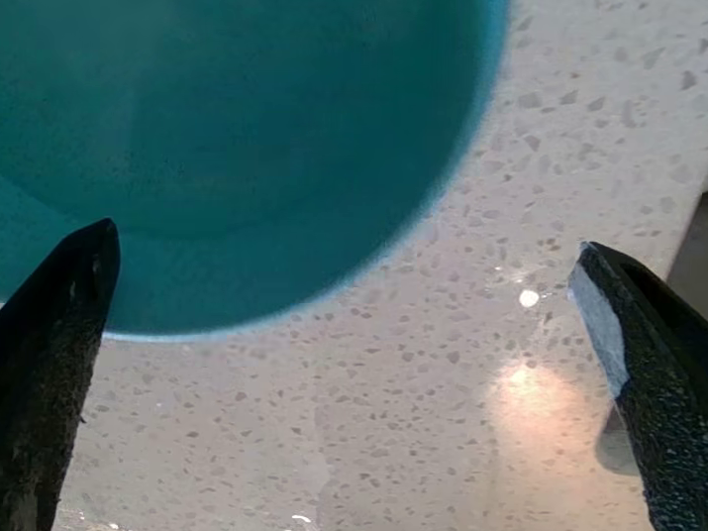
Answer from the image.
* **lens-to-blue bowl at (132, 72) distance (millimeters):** 146
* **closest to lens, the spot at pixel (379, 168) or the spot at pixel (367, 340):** spot at pixel (379, 168)
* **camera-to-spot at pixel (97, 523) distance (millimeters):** 250
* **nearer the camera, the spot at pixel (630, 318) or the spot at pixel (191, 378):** spot at pixel (630, 318)
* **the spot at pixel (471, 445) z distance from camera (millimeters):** 238
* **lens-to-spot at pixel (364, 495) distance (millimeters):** 250
